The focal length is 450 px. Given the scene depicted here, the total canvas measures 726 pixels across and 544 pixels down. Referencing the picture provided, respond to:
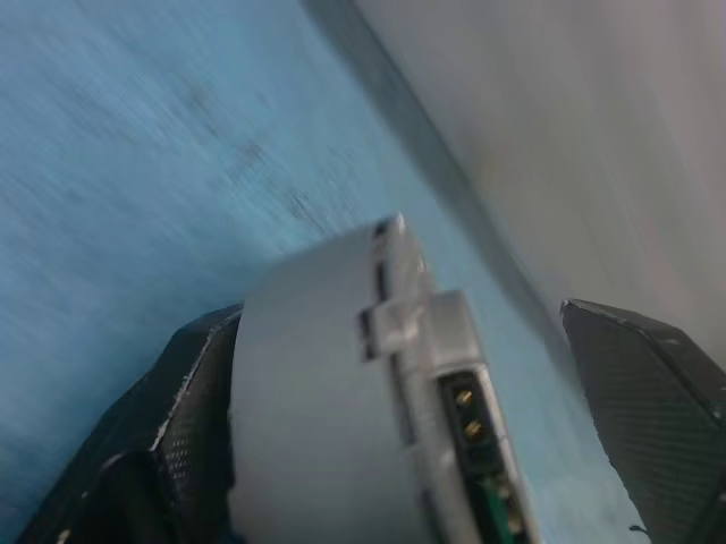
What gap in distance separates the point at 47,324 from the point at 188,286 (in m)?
0.035

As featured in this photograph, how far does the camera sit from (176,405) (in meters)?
0.064

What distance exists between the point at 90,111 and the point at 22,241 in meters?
0.045

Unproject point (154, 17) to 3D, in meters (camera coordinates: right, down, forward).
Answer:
(-0.074, -0.091, 0.153)

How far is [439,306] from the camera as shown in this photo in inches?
3.28

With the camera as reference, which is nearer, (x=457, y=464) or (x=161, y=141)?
(x=457, y=464)

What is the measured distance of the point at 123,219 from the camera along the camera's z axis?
0.333ft

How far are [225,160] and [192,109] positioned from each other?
0.064 ft

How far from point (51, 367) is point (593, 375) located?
4.02 inches

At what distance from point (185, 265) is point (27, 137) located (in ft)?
0.137

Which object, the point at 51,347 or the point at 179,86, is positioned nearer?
the point at 51,347

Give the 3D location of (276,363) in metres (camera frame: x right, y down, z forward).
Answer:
(-0.014, 0.014, 0.072)

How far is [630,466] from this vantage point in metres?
0.081

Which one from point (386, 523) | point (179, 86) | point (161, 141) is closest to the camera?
point (386, 523)

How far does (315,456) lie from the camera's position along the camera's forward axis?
0.211ft

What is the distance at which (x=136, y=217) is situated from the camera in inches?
4.13

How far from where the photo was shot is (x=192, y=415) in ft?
0.224

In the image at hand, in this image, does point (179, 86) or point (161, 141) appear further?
point (179, 86)

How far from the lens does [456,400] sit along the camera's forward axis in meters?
0.069

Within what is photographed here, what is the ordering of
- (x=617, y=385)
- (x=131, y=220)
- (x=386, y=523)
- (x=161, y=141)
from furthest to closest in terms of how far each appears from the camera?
(x=161, y=141)
(x=131, y=220)
(x=617, y=385)
(x=386, y=523)

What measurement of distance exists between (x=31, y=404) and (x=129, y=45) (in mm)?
113

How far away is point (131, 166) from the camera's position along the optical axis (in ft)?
0.366

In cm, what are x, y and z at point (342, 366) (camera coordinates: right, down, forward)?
(-0.4, 1.4, 7.0)
